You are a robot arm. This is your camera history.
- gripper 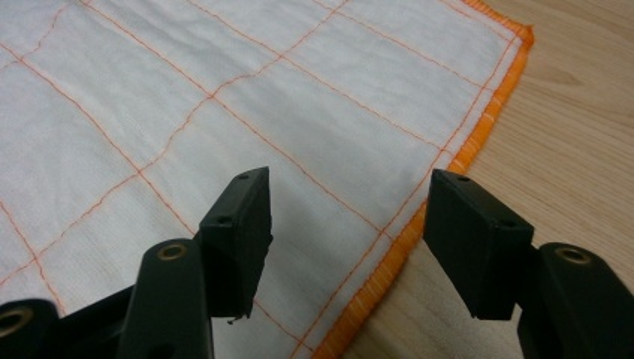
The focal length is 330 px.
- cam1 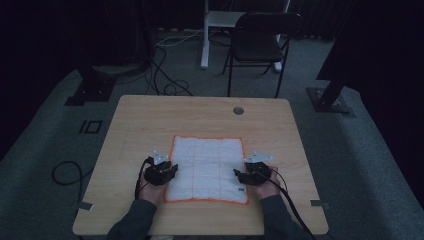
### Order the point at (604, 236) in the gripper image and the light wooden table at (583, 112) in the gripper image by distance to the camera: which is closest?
point at (604, 236) in the gripper image

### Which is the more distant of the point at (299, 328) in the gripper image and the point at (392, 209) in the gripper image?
point at (392, 209) in the gripper image

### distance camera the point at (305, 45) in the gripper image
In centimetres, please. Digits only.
17

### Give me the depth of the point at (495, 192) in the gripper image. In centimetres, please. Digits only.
13

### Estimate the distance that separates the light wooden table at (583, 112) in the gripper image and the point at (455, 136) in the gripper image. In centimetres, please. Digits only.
6

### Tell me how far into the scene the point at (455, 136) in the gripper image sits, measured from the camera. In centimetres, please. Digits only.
14

